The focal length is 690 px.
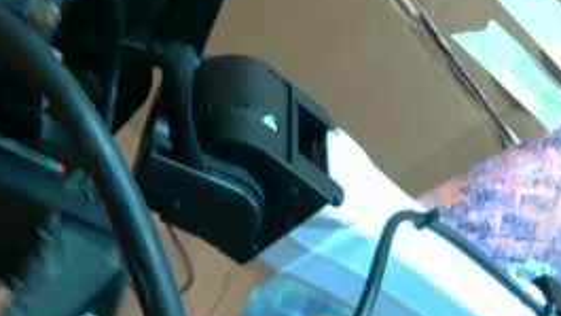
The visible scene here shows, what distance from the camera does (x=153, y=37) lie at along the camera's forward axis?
262 mm

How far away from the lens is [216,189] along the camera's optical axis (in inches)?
10.53

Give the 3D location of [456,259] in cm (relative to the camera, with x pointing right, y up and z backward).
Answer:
(8.4, -5.0, -34.9)

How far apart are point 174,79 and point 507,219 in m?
0.811

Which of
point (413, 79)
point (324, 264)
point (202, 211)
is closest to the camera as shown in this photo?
point (202, 211)

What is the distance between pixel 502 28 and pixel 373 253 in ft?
2.118

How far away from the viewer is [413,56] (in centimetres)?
92.9

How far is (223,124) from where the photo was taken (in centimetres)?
26.9

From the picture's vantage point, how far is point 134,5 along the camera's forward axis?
0.248 m

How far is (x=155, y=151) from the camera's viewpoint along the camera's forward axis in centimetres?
26.2

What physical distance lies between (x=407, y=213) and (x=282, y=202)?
0.073 m

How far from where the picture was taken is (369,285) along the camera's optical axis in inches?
12.47

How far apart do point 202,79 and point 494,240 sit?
0.800 metres

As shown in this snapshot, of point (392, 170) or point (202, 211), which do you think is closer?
point (202, 211)

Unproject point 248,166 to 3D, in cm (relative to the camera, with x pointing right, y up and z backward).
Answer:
(-1.3, -0.3, -27.3)

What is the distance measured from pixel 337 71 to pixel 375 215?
661 mm

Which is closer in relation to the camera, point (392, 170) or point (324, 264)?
point (324, 264)

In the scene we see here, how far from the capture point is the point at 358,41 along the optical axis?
3.074 feet

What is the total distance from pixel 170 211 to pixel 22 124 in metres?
0.083

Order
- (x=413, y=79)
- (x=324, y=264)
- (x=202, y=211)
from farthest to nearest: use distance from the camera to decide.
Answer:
(x=413, y=79)
(x=324, y=264)
(x=202, y=211)

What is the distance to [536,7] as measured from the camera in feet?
2.848

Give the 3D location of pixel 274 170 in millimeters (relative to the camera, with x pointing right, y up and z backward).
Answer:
(-3, -5, -274)
